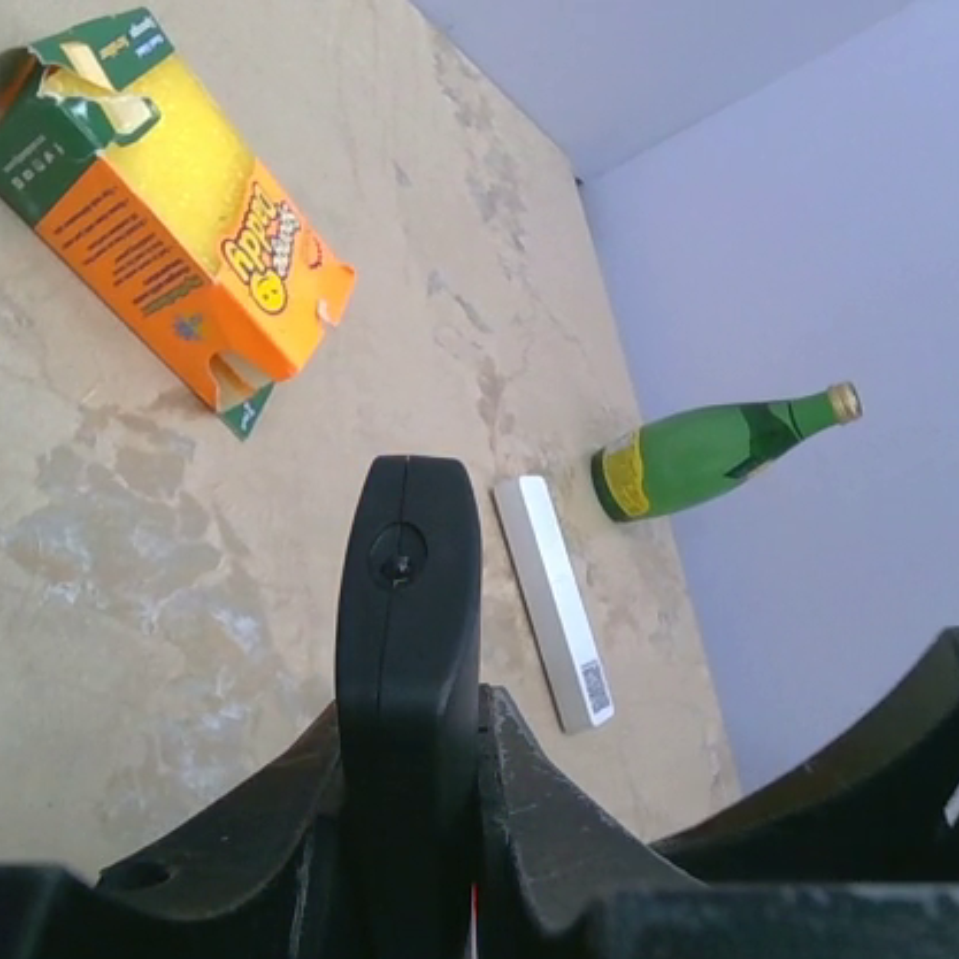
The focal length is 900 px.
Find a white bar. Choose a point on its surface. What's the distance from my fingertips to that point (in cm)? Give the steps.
Where the fingertips would meet: at (429, 707), depth ~ 14.8 cm
White bar: at (550, 603), depth ~ 50.8 cm
Ahead = object depth - fingertip depth = 50.8 - 14.8 = 36.0 cm
Right of the fingertips ~ 4.9 cm
Down from the fingertips ~ 0.1 cm
Total distance = sqrt(ahead**2 + right**2 + down**2) = sqrt(36.0**2 + 4.9**2 + 0.1**2) = 36.3 cm
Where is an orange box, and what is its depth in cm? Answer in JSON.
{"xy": [155, 219], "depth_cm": 28.4}
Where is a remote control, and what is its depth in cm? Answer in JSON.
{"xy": [410, 612], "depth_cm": 8.5}
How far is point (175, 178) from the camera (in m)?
0.295
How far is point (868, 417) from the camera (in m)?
0.753
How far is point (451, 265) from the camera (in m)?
0.566
